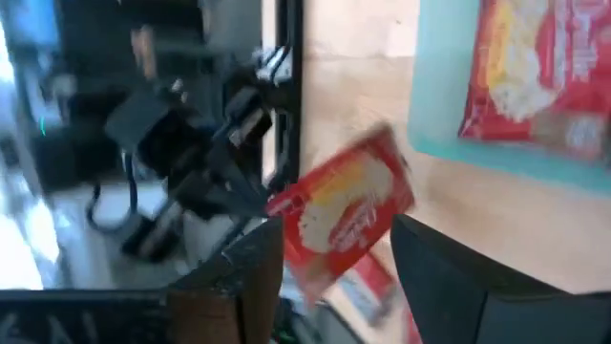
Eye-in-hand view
If the left and right halves of the photo were swapped, would the part of the red popcorn bag at column 539, row 85 end up in the right half? -> No
Suppose the red popcorn bag at column 539, row 85 and a cup placed at the exact middle of the image trade positions. Which way does the red popcorn bag at column 539, row 85 travel, left or right? -> Left
